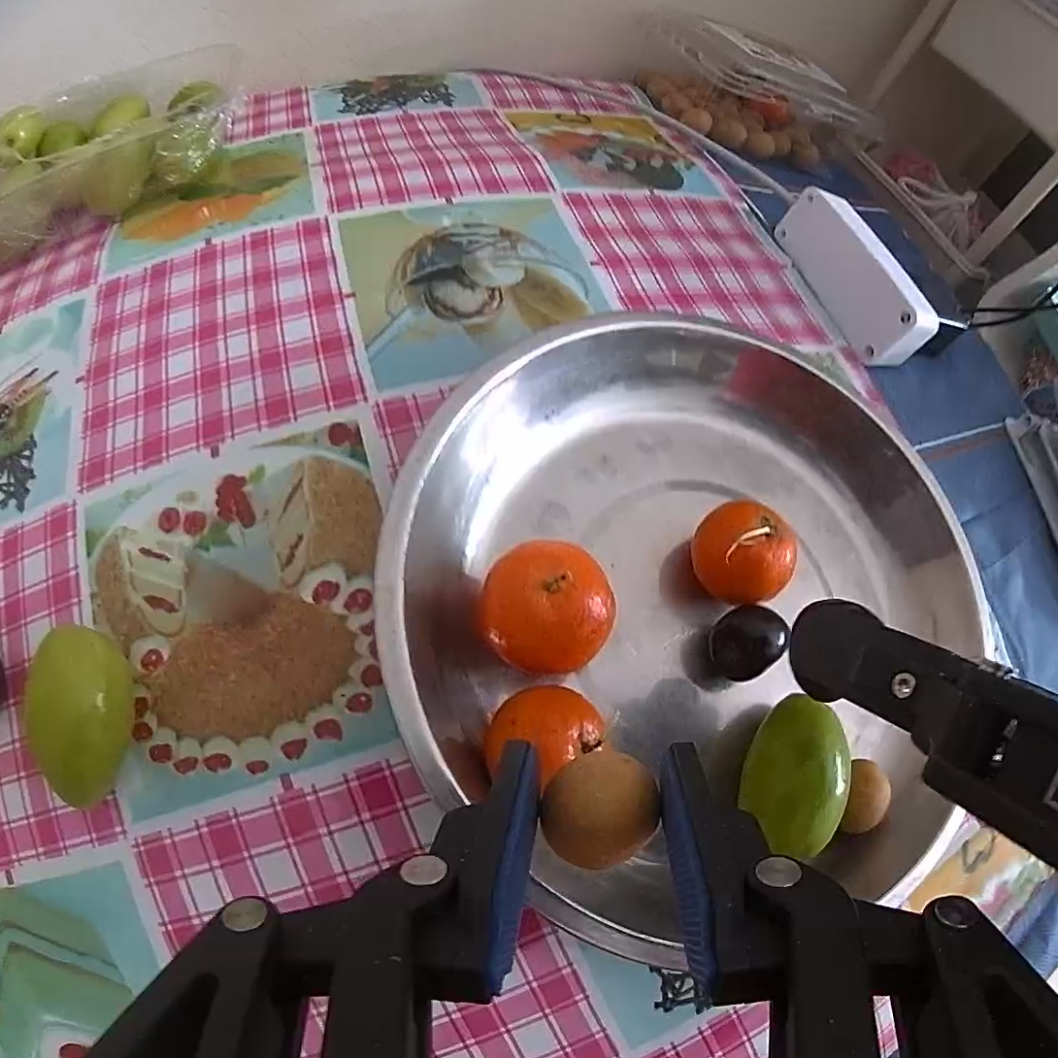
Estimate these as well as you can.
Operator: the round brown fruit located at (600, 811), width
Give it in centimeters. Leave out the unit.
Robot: 2.5
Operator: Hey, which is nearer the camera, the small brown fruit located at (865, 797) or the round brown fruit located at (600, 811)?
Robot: round brown fruit
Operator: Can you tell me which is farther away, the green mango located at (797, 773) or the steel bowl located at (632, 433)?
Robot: steel bowl
